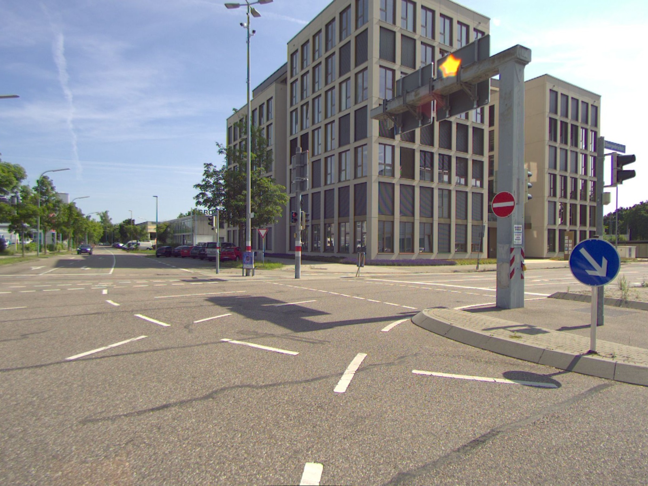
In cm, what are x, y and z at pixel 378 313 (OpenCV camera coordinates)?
(111, 138, 820)

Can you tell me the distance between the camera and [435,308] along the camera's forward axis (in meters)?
7.85

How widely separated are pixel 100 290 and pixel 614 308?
13.6 m

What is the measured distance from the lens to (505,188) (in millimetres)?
9522

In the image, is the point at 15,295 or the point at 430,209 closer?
the point at 15,295

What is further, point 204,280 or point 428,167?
point 428,167

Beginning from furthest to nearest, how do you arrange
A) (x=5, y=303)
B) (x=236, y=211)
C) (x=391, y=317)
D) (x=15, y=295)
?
(x=236, y=211) → (x=15, y=295) → (x=5, y=303) → (x=391, y=317)

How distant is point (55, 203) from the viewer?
147 feet

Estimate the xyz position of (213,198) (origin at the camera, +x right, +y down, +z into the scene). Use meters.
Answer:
(-9.09, -3.51, 32.52)

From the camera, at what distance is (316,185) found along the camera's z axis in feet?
148

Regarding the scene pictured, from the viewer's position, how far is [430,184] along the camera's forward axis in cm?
4174

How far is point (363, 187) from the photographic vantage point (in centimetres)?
3832

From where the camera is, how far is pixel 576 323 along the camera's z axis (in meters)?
7.56

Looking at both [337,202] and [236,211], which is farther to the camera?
[337,202]

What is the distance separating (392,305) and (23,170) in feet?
90.1

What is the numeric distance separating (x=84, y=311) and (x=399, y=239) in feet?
113

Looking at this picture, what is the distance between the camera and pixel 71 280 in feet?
50.4

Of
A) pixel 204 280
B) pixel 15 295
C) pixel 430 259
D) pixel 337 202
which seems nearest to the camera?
pixel 15 295

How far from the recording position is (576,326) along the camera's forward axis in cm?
737

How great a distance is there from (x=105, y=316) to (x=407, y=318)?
5752 mm

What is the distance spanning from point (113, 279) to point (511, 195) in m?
14.5

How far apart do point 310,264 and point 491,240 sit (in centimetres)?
3309

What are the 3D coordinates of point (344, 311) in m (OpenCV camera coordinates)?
(0.42, 1.38, 8.37)
